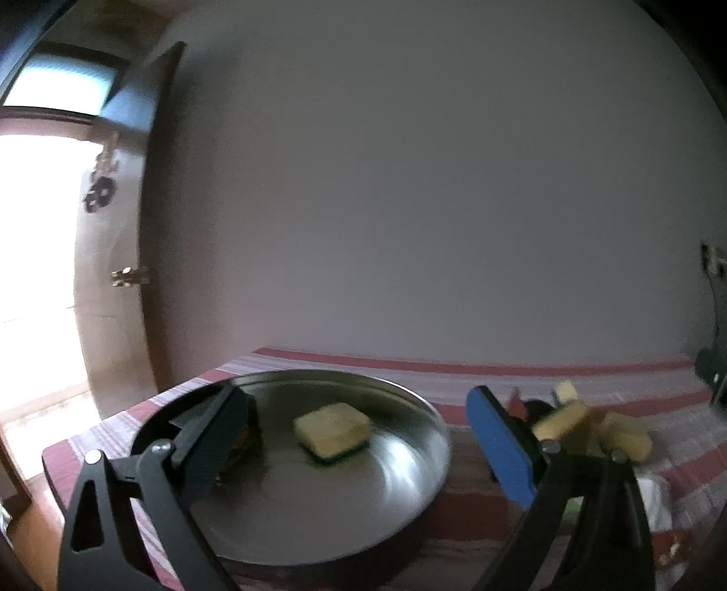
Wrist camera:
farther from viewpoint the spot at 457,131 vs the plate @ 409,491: spot at 457,131
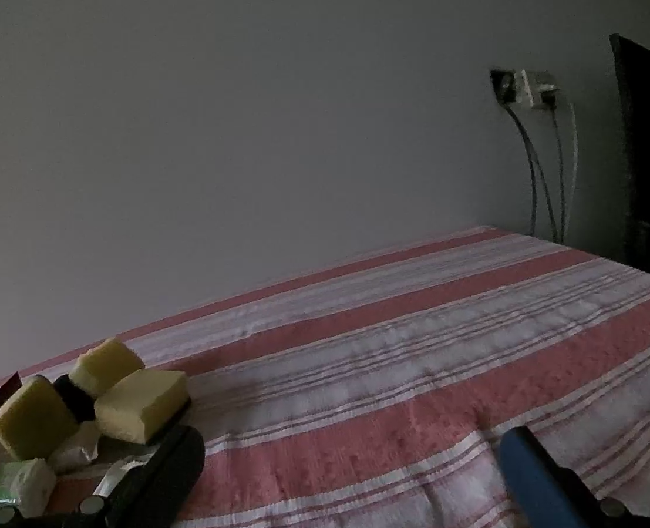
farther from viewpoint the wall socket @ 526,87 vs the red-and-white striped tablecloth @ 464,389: wall socket
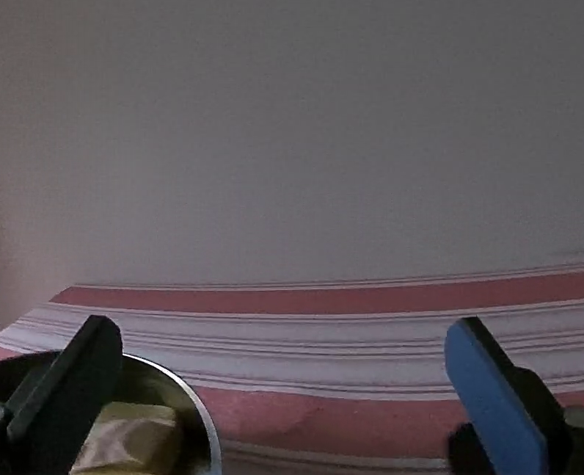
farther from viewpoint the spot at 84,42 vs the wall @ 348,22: spot at 84,42
